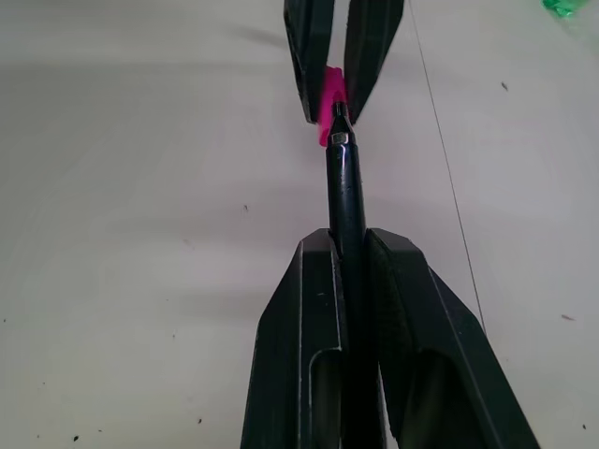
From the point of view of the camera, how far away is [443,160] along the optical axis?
0.273m

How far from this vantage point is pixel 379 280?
0.247ft

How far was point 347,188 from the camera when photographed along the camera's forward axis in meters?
0.096

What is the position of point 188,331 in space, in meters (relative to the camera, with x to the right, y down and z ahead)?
(-0.053, 0.053, 0.182)

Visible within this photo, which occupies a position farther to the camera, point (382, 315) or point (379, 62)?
point (379, 62)

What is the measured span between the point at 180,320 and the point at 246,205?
0.239ft

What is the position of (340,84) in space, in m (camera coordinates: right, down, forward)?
(0.015, -0.048, 0.125)

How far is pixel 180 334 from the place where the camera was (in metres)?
0.181

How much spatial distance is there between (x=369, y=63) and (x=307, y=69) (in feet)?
0.071

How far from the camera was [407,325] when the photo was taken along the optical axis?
0.061m

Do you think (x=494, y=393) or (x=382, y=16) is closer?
(x=494, y=393)

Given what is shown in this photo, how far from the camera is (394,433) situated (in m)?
0.066

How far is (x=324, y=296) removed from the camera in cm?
6.5

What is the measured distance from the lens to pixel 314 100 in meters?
0.127

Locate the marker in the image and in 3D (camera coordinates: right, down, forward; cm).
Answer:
[344,187], at (1.3, -1.0, 9.7)

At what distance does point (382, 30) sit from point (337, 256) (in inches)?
3.23

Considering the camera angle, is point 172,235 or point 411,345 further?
point 172,235
